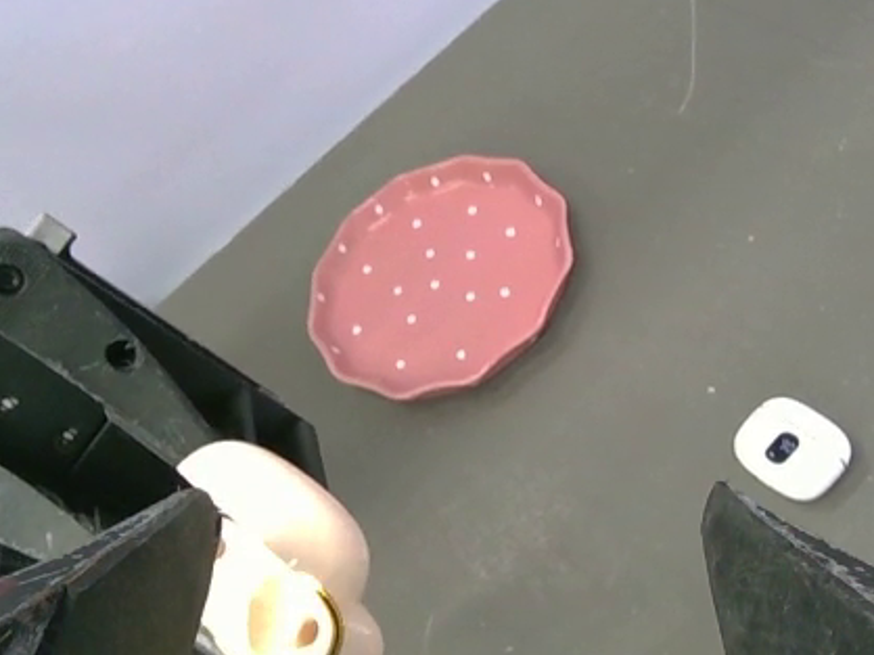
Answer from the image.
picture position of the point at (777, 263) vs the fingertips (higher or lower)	higher
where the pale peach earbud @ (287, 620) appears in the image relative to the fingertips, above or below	below
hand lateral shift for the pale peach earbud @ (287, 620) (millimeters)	left 36
